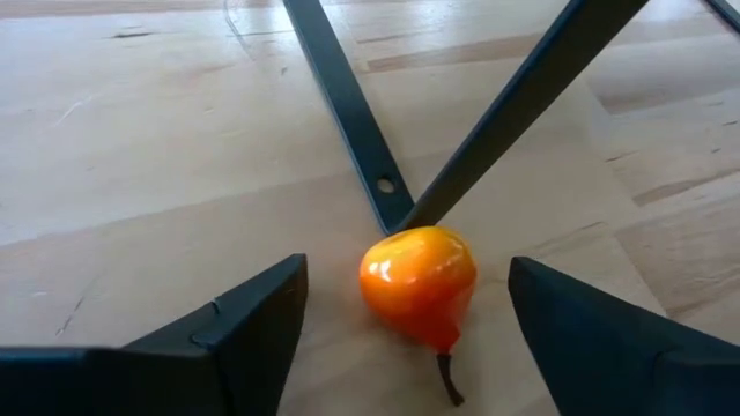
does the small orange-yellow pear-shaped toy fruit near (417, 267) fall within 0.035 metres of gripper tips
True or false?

true

